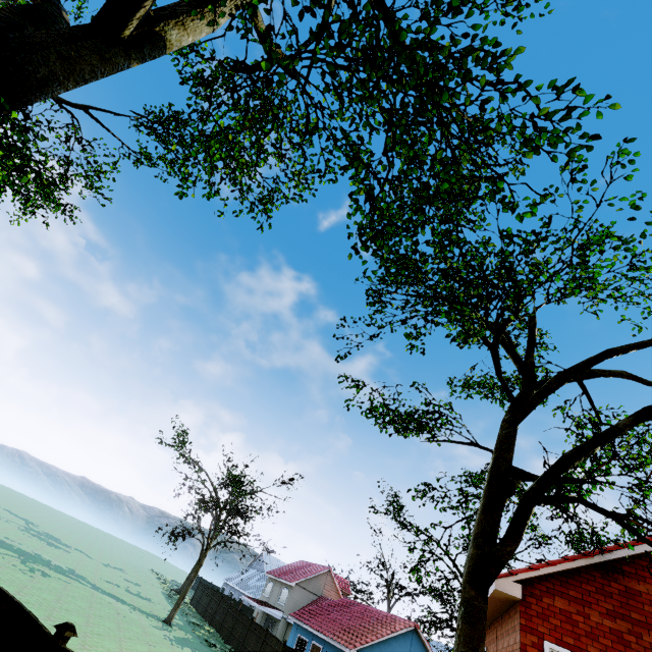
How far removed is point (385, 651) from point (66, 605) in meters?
21.9

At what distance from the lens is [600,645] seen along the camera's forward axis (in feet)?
25.2

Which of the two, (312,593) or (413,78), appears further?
(312,593)

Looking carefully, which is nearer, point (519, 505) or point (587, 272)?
point (519, 505)

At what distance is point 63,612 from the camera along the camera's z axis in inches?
636

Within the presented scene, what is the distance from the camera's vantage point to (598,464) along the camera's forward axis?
10797 millimetres

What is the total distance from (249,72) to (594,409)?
603 inches

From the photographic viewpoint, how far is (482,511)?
7699 millimetres

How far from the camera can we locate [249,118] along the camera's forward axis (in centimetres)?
1134

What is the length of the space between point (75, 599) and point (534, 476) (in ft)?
85.1

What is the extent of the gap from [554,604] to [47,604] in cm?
2212

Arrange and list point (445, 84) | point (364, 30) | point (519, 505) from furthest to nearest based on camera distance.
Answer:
point (519, 505) → point (445, 84) → point (364, 30)

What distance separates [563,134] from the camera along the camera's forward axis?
287 inches

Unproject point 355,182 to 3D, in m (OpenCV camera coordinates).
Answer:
(0.73, -3.58, 8.16)

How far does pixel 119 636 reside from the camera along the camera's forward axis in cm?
1698

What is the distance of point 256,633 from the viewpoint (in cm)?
2592

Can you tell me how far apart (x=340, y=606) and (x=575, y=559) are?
30.9 m

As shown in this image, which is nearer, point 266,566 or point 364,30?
point 364,30

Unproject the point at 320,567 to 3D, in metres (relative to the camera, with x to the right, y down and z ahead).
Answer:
(-0.73, 31.38, 42.28)

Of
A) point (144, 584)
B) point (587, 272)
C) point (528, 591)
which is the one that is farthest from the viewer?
point (144, 584)

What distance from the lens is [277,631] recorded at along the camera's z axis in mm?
36406

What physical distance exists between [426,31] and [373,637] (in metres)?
33.9

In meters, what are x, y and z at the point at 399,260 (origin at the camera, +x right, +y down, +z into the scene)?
(2.35, -2.09, 10.35)
